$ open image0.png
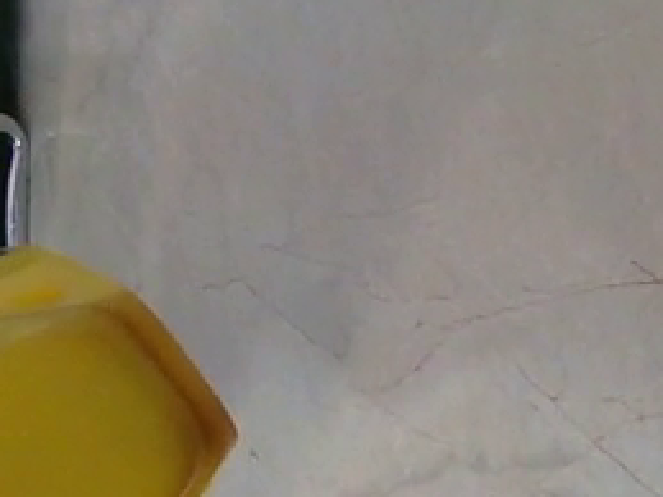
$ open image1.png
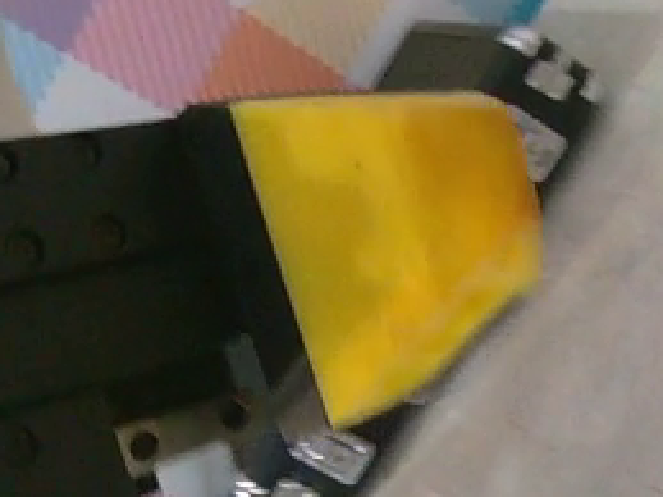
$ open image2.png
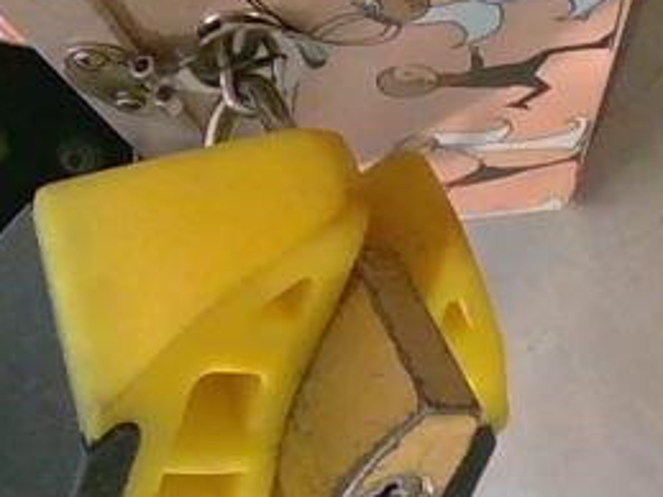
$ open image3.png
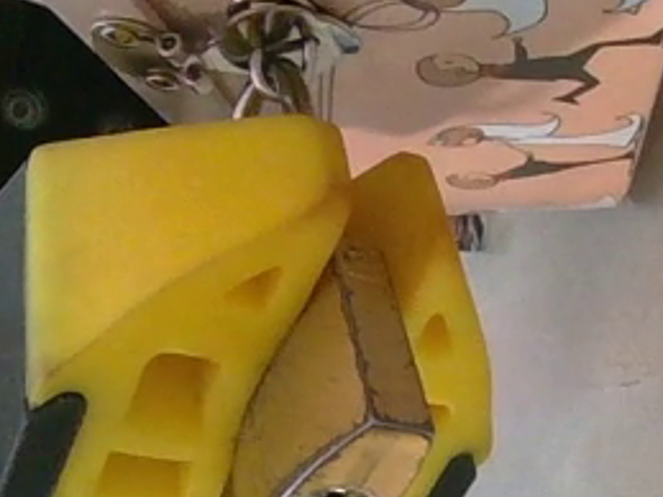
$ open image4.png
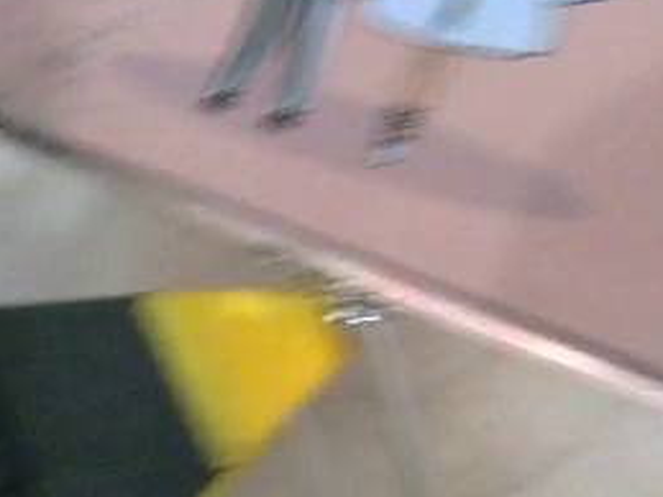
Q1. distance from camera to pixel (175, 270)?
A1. The camera is 296 mm from pixel (175, 270).

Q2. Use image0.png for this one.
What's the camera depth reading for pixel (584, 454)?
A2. It's 224 mm away.

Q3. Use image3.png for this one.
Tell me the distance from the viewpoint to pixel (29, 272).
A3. It's 108 mm away.

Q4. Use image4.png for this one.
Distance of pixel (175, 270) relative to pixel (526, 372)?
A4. About 111 mm, straight-line.

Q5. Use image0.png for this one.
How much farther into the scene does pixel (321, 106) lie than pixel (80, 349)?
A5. That's about 231 mm.

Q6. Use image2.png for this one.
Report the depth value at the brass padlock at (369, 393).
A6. 104 mm or so.

